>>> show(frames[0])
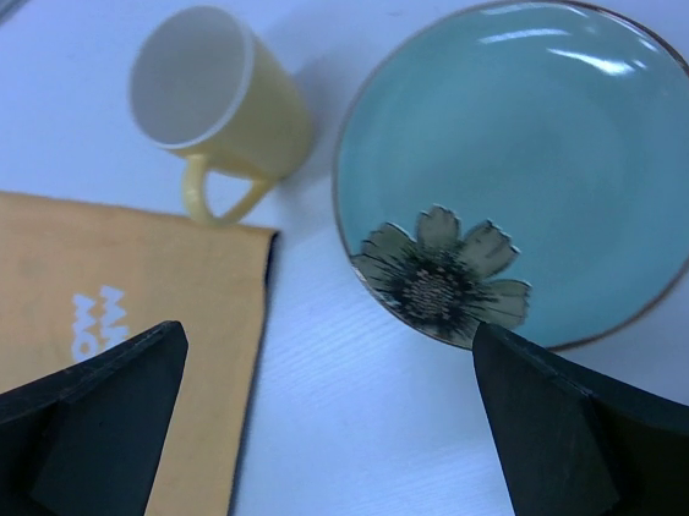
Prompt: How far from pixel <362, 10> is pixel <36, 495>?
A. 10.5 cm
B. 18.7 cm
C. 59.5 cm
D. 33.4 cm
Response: D

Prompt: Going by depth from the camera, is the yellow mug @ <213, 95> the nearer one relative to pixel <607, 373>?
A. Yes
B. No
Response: B

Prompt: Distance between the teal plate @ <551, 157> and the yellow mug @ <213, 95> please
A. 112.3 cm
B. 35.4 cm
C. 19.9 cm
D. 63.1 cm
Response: C

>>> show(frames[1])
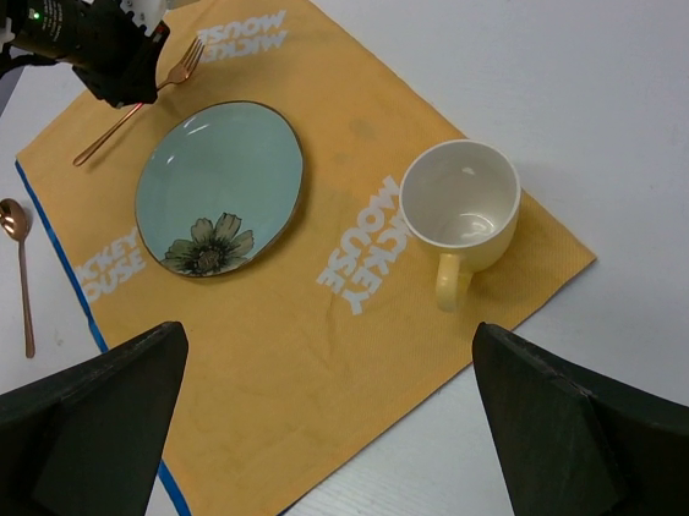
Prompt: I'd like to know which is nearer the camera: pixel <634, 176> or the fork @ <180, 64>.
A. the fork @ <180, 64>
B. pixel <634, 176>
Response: B

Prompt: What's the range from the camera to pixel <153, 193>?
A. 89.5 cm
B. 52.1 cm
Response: B

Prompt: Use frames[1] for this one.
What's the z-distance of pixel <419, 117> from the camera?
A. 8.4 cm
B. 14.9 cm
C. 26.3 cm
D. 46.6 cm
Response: D

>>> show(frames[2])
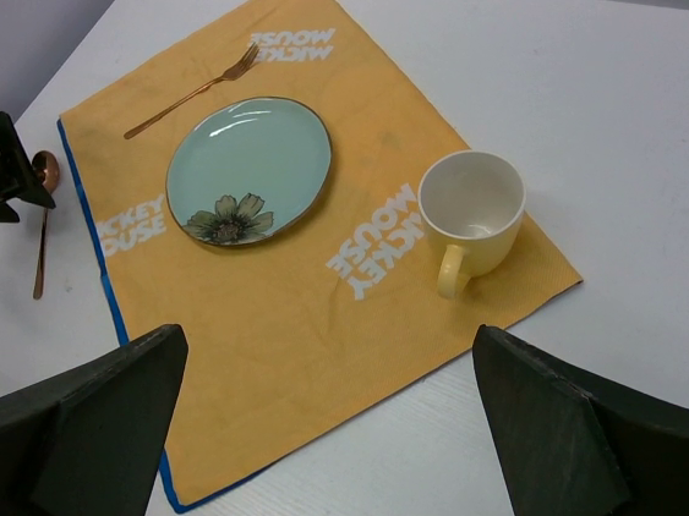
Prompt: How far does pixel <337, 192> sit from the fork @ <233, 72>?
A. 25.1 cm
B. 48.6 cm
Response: A

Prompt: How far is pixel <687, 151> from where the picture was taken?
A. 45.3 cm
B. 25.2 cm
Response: A

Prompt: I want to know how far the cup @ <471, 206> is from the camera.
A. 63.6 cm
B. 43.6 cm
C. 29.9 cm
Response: B

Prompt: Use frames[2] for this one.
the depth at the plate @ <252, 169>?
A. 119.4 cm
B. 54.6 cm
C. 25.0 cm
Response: B

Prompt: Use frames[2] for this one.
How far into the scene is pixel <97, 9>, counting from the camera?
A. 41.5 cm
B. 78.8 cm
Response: B

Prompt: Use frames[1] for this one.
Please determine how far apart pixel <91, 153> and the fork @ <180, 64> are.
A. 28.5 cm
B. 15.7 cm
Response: B

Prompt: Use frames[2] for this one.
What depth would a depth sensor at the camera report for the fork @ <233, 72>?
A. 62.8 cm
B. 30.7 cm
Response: A

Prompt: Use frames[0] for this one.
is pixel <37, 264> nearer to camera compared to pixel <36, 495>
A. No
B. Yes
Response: A

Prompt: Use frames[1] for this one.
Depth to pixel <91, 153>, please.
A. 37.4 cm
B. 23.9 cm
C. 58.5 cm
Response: C

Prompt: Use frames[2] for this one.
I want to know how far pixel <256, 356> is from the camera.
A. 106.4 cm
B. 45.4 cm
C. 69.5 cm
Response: B

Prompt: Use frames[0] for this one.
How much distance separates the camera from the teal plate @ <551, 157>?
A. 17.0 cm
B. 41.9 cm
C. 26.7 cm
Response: C

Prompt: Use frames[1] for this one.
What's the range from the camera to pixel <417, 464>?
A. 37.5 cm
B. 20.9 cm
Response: A

